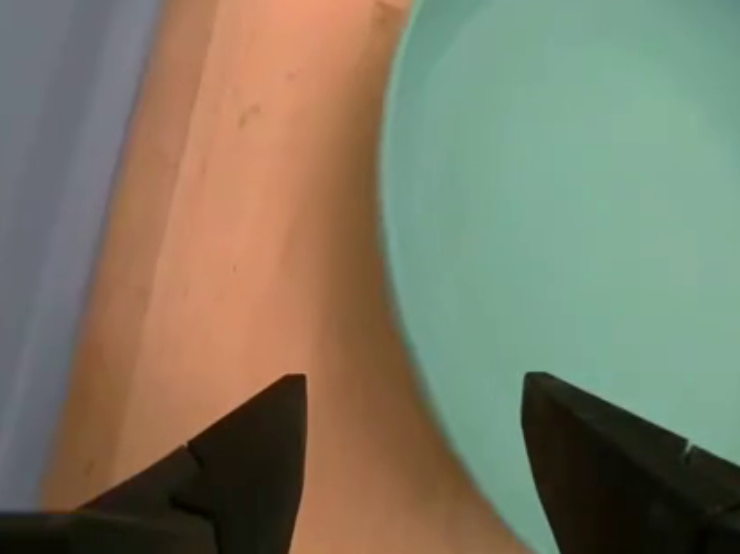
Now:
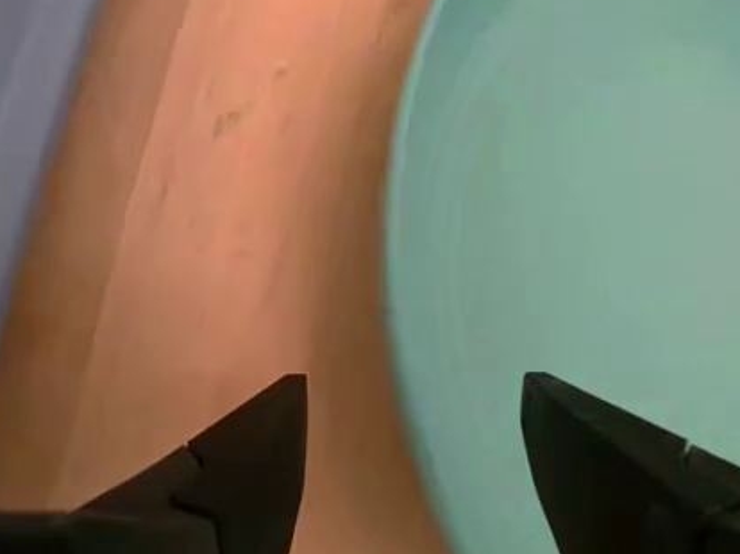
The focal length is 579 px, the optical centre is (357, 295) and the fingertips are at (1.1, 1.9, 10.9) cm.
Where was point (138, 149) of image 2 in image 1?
[180, 149]
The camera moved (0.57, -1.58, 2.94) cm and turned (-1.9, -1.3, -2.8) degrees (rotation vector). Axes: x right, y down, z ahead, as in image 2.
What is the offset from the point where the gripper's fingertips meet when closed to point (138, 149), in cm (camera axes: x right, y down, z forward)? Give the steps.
Same point in image 1: (180, 149)
Lens distortion: small
Without the rotation = (180, 149) rotated by (1.9, 1.3, 2.8) degrees = (201, 121)
Shift in x = 201 − 138 = 63 px
Pixels from centre = 201 − 357 = -156 px
Depth = (focal length × move right − pixels from centre × move ahead) ÷ shift = (579 × 0.57 − (-156) × 2.94) ÷ 63 = (330.03 − (-458.64)) ÷ 63 = 788.67 ÷ 63 = 12.5 cm
Right of the camera = (x − centre x) × depth ÷ focal length = (138 − 357) × 12.5 ÷ 579 = -4.7 cm
Down from the camera = (y − centre y) × depth ÷ focal length = (149 − 295) × 12.5 ÷ 579 = -3.2 cm
From the fingertips = (right, down, depth) − fingertips = (-4.7, -3.2, 12.5) − (1.1, 1.9, 10.9) = (-5.8, -5.1, 1.6) cm
Would closing now pinch that exact spot? no
